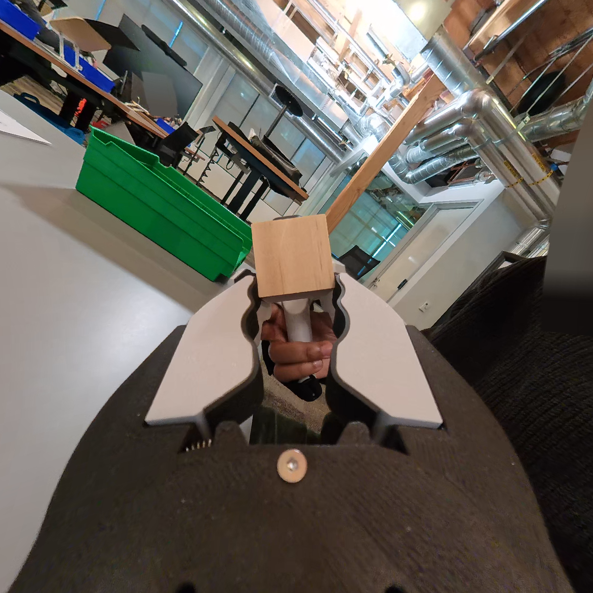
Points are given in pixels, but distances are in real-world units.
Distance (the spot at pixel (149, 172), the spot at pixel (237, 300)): 16.1 inches
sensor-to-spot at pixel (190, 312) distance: 13.4 inches
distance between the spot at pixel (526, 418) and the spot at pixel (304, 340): 7.9 inches
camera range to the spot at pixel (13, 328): 7.0 inches
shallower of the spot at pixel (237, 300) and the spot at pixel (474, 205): The spot at pixel (237, 300)
